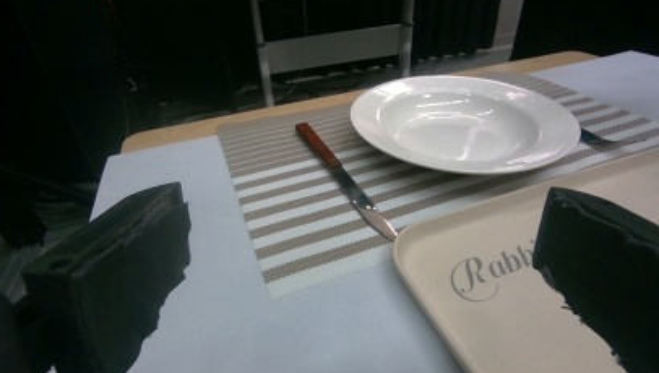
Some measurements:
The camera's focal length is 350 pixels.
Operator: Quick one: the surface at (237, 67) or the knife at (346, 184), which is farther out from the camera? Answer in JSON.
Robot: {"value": "surface at (237, 67)"}
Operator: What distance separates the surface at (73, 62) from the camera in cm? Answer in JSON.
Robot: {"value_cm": 111.0}
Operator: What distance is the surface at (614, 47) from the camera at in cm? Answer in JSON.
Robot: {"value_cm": 108.0}
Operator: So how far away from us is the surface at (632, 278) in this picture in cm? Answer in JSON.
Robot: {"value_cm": 6.3}
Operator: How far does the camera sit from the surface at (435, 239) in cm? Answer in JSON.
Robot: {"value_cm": 25.8}
